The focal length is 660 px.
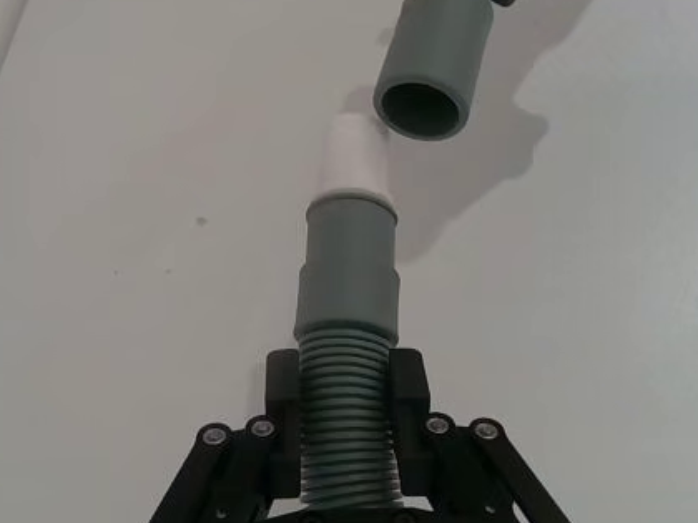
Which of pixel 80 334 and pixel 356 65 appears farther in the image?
pixel 356 65

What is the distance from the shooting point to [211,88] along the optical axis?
1.135 feet

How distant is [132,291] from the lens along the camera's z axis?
28.1 cm

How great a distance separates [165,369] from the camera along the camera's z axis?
259mm

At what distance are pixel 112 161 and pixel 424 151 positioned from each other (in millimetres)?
154

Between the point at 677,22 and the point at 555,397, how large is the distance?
192mm

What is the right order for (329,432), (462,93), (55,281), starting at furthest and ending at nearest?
1. (55,281)
2. (462,93)
3. (329,432)

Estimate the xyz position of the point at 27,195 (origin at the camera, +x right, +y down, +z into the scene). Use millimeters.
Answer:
(-159, -33, 317)

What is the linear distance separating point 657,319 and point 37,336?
25.2 cm

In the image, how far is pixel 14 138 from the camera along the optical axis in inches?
13.36

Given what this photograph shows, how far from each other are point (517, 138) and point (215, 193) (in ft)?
0.462

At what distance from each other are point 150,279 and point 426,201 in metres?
0.126

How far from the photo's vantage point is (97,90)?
0.354 m

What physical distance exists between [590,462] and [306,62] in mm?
238

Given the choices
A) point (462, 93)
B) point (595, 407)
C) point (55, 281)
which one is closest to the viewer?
point (462, 93)

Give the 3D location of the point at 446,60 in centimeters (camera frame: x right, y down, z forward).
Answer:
(2.7, -5.5, 18.4)

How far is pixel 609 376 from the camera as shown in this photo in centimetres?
24.2

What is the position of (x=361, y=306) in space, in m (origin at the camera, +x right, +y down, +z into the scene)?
(0.003, 0.011, 0.158)

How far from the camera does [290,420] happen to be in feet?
0.474

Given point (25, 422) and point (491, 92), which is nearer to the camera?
point (25, 422)

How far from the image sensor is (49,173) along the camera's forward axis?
32.4cm

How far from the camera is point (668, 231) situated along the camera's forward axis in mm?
272

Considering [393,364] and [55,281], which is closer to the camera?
[393,364]
